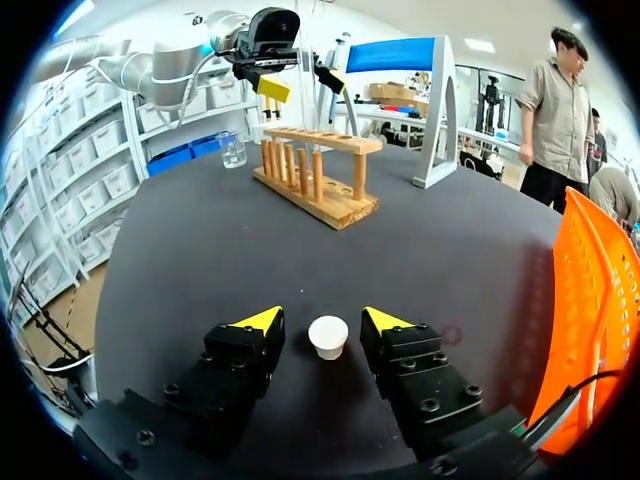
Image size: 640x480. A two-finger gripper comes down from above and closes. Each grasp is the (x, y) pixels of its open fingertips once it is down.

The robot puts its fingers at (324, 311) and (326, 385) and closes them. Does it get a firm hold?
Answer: Yes

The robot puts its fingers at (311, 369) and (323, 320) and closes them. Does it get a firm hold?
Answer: Yes

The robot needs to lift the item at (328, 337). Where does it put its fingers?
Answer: [[294, 347], [365, 341]]

